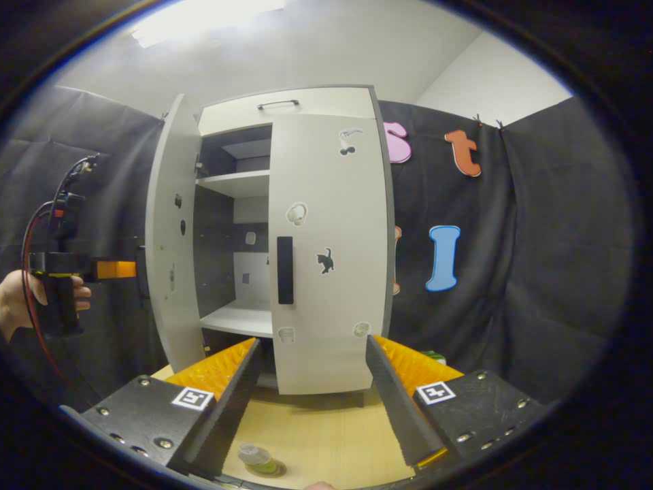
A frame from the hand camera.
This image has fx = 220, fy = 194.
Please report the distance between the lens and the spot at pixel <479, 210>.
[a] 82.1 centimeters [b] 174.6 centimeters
a
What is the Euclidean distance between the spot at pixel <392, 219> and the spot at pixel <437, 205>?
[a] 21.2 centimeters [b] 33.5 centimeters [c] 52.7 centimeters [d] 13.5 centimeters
c
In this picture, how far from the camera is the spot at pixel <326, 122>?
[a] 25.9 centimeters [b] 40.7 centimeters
b
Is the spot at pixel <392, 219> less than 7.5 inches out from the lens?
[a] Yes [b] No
b
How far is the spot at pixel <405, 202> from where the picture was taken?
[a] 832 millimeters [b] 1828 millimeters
a
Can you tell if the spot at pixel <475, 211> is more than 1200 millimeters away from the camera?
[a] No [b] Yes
a
